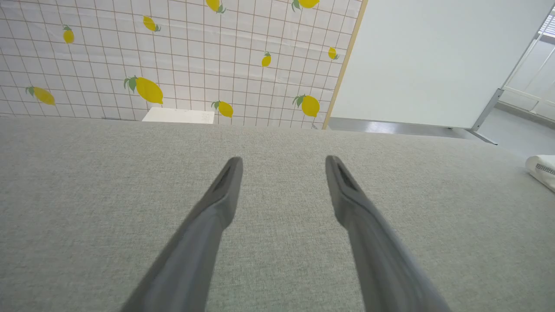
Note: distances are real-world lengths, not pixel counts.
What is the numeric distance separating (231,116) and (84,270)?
2.457 feet

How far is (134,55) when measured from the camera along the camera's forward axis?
0.666 metres

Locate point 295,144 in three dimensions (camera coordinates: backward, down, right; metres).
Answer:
(-0.308, -0.006, 0.029)

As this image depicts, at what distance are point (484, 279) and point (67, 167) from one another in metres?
0.398

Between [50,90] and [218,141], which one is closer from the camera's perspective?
[218,141]

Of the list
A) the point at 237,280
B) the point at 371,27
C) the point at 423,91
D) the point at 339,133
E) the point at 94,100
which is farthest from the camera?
the point at 423,91

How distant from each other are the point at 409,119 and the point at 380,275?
1.420 meters

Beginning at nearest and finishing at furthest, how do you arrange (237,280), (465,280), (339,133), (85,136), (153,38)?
(237,280), (465,280), (85,136), (339,133), (153,38)

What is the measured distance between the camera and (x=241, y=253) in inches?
6.31

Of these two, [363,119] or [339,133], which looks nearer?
[339,133]

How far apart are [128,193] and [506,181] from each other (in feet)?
1.670

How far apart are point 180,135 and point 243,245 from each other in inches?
7.21

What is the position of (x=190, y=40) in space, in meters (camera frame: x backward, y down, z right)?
(-0.672, -0.342, -0.269)

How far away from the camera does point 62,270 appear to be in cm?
13.1

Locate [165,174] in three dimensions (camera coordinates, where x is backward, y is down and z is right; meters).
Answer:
(-0.217, 0.026, -0.113)

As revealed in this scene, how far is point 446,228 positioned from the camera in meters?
0.213

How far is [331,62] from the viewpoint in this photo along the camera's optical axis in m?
0.790

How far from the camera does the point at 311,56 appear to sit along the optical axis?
0.764 metres

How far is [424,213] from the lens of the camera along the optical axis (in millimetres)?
226

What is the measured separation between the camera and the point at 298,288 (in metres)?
0.145

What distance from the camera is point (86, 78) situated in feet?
2.229

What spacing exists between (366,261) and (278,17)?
0.755 m

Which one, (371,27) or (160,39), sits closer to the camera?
(160,39)
